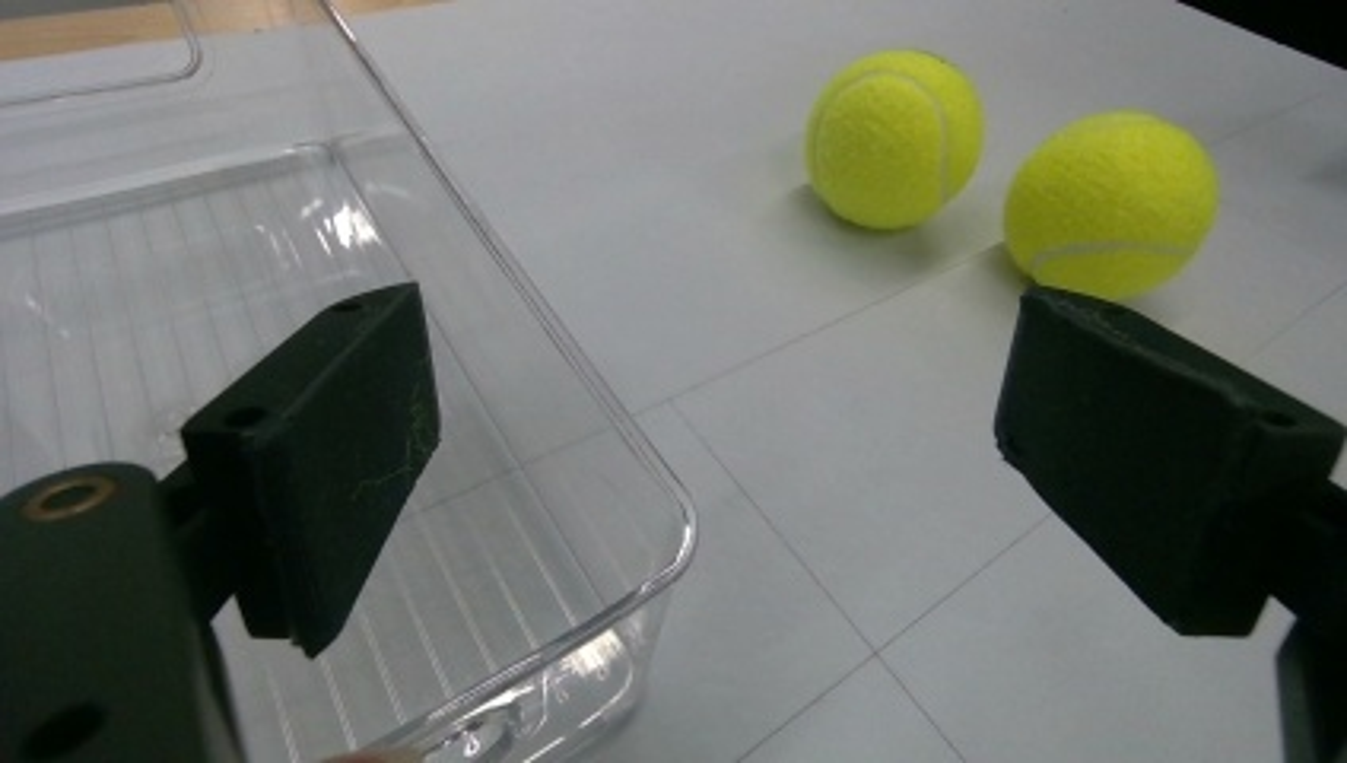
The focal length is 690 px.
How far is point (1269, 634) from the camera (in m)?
0.183
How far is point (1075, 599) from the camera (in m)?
0.184
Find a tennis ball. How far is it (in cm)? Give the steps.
Location: (894, 119)
Opposite edges: (894, 52), (894, 227)
Size in the image = 227 - 52 = 175 px
True size ~ 6.2 cm
Distance = focal length * true size / size in the image = 690 * 6.2 / 175 = 24.4 cm
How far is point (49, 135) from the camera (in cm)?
27.0
